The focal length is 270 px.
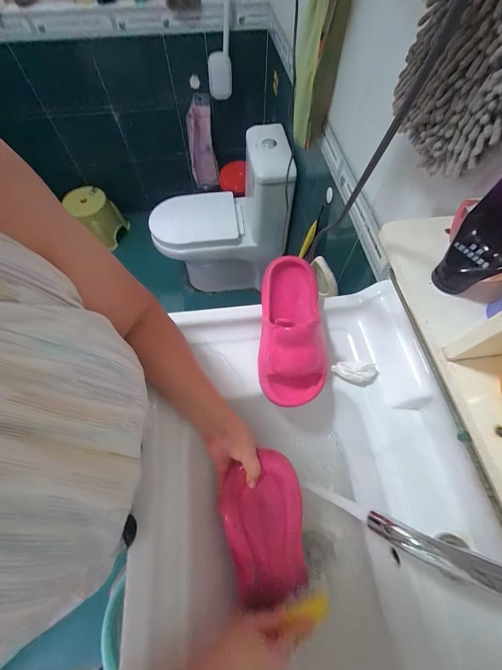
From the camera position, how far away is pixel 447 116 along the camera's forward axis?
28.7cm

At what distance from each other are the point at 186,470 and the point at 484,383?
399 mm

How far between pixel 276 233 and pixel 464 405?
139.7 centimetres

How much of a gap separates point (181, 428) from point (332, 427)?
27.0cm

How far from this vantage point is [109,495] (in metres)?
0.23

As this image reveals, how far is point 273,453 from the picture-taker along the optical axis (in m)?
0.41

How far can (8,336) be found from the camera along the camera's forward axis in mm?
168

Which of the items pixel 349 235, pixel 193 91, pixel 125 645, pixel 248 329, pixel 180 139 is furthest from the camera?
pixel 180 139

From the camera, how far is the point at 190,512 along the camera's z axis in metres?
0.40

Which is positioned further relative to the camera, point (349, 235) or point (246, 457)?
point (349, 235)

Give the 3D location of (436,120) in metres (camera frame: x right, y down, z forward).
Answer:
(0.204, -0.236, 0.295)

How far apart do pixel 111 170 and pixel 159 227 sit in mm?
788

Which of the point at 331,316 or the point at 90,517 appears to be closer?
the point at 90,517

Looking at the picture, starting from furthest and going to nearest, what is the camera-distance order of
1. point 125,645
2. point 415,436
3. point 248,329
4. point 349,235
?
1. point 349,235
2. point 248,329
3. point 415,436
4. point 125,645

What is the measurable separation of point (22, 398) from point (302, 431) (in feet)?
1.40

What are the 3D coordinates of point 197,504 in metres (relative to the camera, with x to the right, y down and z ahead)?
(-0.082, 0.256, 0.405)

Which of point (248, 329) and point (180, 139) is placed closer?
point (248, 329)

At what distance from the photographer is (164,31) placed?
45.71 inches

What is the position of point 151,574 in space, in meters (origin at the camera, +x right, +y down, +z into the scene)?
(-0.129, 0.309, 0.346)

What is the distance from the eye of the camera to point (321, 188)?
1003 mm

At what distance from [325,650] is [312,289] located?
531 mm

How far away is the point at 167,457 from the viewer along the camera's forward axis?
42.6 cm

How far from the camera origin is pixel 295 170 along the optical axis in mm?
1038
